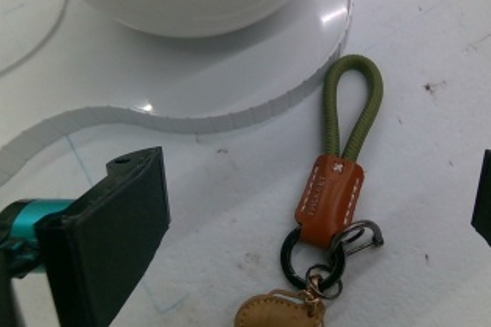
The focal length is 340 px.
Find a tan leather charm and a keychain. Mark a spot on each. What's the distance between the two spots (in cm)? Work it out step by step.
Tan leather charm: at (326, 204), depth ≈ 14.4 cm
Keychain: at (278, 312), depth ≈ 13.0 cm
Difference across the image ≈ 4.4 cm
Depth difference = 14.4 - 13.0 = 1.4 cm
Straight-line distance = √(difference across the image² + depth difference²) = √(4.4² + 1.4²) = 4.6 cm
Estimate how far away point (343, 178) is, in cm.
14.9
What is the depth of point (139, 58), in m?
0.18
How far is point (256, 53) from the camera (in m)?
0.18
